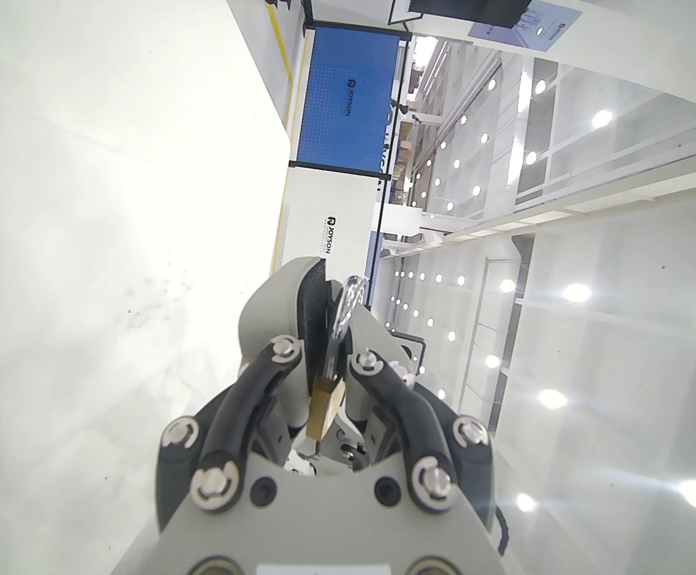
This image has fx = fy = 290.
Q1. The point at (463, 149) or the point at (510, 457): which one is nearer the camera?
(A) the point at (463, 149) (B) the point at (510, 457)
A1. B

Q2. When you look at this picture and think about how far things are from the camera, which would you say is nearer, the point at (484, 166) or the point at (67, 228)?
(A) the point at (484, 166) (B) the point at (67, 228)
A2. B

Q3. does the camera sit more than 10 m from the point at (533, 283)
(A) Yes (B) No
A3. B

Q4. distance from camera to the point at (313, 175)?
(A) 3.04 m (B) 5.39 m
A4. A

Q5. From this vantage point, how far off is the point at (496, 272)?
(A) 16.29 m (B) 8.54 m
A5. B

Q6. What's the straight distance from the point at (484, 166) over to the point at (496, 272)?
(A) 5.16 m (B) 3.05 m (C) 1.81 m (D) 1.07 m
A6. B

